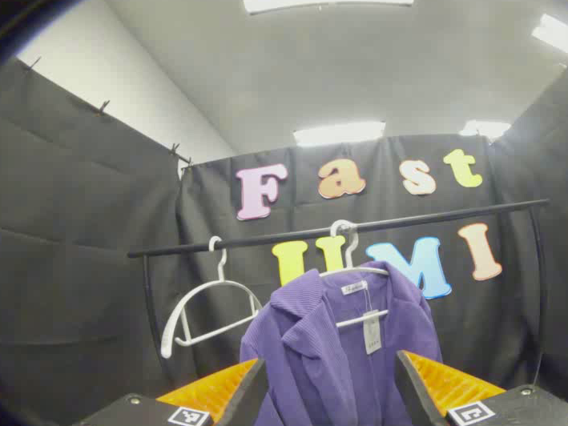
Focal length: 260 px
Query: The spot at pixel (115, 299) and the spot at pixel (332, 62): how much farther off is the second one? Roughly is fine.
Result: 1358 mm
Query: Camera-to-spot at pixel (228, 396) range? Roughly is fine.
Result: 89 mm
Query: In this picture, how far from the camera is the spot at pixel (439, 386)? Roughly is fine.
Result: 75 mm
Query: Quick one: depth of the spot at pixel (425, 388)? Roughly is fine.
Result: 76 mm
